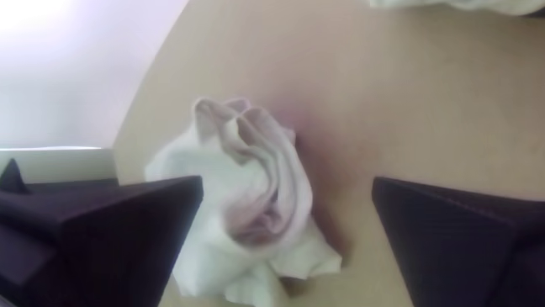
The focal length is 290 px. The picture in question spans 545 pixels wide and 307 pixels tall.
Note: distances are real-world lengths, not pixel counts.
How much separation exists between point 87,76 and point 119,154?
24.1 centimetres

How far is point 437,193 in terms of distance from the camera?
0.228 ft

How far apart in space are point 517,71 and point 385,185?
0.422 feet

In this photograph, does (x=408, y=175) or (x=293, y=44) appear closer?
(x=408, y=175)

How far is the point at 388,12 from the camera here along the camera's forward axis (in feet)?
0.603

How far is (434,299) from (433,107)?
0.143m

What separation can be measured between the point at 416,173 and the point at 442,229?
0.445 ft

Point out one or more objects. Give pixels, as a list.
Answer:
- t-shirt (226, 161)

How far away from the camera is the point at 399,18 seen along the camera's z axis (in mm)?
179

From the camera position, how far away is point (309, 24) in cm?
24.1

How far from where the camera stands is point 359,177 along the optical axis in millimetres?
222

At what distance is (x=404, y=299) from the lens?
0.650ft

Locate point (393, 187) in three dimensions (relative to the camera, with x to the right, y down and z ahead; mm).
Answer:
(40, 13, 91)

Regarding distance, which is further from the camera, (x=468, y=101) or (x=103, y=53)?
(x=103, y=53)

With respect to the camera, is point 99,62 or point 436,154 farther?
point 99,62

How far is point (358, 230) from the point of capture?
0.744 ft

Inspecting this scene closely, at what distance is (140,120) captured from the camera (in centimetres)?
58.6

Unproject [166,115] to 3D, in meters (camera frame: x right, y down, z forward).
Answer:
(-0.183, -0.061, 0.475)
